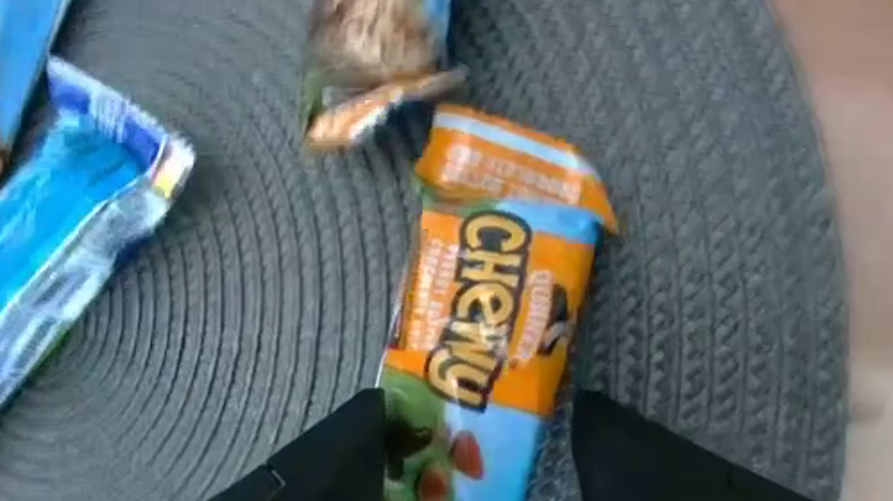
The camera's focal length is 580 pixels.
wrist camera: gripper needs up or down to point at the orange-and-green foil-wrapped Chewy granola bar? up
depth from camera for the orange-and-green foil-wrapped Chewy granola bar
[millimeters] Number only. 104
